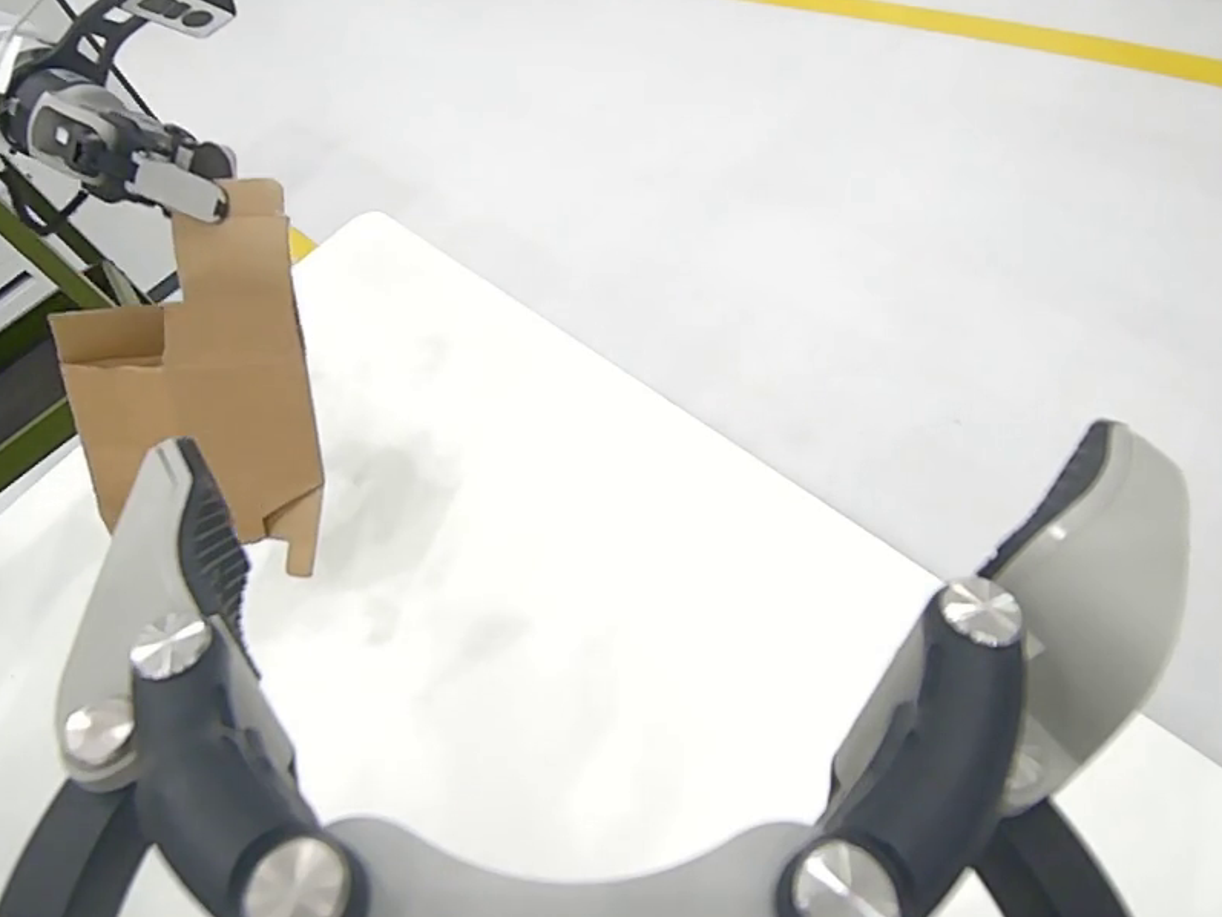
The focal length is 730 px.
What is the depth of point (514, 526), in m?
0.535
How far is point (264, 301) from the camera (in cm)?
42.3
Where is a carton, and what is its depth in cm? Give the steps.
Location: (216, 381)
Edges: (71, 405), (308, 372)
Size in the image = √((308 - 71)² + (405 - 372)²) = 239 px
True size ≈ 13.6 cm
Distance = focal length × true size / size in the image = 730 × 13.6 / 239 = 41.5 cm
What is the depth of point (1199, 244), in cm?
123.3
